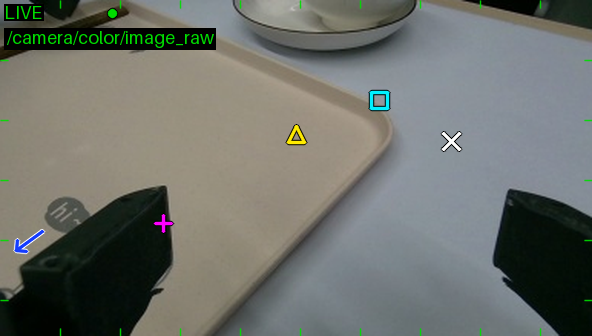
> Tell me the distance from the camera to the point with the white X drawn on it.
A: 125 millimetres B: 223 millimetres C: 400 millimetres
B
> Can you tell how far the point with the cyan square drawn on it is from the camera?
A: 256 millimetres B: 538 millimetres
A
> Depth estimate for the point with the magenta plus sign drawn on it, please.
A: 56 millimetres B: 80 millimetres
B
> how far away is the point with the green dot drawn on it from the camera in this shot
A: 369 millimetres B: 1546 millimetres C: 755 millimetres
A
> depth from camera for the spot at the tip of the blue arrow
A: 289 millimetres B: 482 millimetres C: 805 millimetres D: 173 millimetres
D
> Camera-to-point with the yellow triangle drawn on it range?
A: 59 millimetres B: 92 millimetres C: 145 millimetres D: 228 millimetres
D
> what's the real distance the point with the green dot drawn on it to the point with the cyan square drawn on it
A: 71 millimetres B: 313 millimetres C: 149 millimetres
B
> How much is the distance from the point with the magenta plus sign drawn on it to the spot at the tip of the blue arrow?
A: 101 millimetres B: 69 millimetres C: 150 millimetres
C
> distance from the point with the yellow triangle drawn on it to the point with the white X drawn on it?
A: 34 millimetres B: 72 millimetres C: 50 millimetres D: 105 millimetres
D
